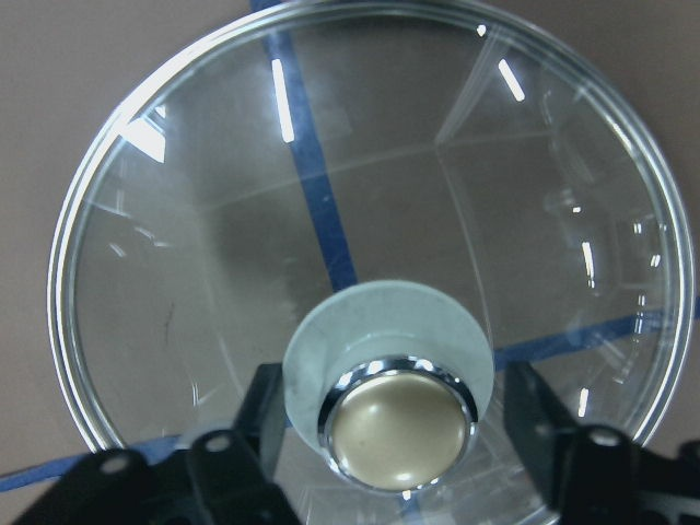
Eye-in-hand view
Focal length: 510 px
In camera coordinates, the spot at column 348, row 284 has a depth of 19.2 centimetres.
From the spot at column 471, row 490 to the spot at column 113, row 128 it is 20.3 centimetres.
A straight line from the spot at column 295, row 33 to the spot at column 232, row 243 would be 7.5 centimetres long.
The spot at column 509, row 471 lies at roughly 22.2 centimetres from the camera.
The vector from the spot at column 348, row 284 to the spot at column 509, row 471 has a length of 11.2 centimetres.
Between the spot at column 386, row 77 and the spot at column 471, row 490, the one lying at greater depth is the spot at column 471, row 490.
